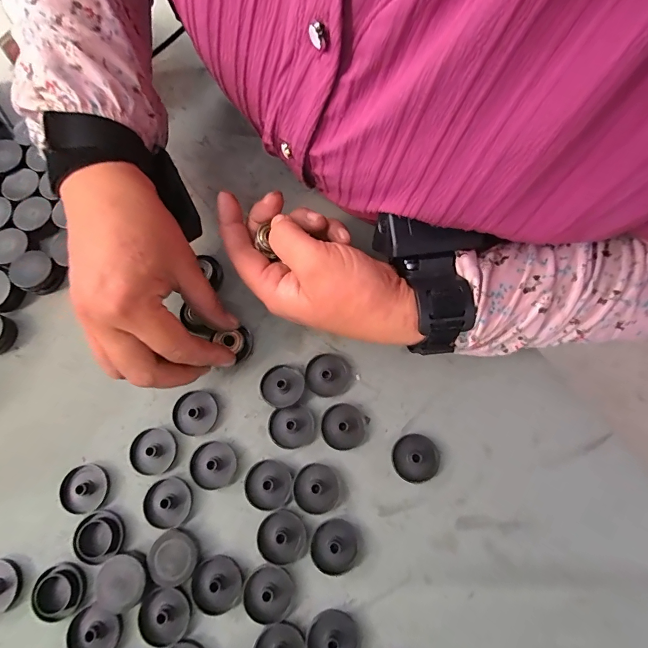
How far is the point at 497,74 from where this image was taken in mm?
158

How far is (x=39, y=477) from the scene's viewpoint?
27.7 centimetres

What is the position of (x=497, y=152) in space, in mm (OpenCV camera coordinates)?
(84, -83, 183)

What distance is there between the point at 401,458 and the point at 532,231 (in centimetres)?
17.4

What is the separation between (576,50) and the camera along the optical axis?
0.143 metres

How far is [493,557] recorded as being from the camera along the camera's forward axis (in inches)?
10.17

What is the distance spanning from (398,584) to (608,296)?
234 millimetres

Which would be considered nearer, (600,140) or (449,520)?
(600,140)

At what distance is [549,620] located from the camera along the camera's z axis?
249mm

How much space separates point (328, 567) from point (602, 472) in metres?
0.202

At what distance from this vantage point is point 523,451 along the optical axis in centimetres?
27.7

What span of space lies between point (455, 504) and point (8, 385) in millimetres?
352

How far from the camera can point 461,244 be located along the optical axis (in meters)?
0.257

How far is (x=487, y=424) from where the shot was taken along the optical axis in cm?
28.3

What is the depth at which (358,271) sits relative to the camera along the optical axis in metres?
0.226

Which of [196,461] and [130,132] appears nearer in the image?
[130,132]

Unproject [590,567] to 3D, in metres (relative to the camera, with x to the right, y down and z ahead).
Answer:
(0.176, 0.161, 0.251)

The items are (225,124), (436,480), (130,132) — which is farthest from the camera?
(225,124)

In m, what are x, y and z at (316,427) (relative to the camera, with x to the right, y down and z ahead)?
(-0.006, 0.076, 0.281)

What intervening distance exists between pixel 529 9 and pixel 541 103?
3.6 cm

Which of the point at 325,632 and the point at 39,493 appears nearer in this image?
the point at 325,632

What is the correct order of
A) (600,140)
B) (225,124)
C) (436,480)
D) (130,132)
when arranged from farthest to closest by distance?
(225,124) → (436,480) → (130,132) → (600,140)

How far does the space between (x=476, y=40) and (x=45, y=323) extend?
347 millimetres
